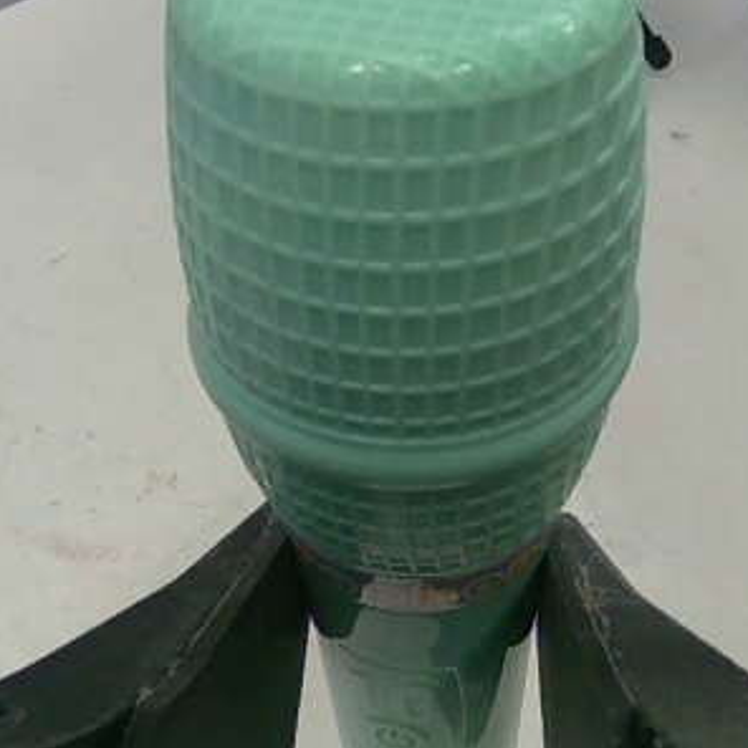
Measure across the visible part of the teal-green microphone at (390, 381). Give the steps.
Physical size ~ 3.9 cm
Edges: (203, 381), (620, 381)
Size in pixels = 620 - 203 = 417 px
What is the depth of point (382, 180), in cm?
7.0
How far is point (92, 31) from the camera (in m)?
0.639
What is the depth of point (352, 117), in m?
0.067
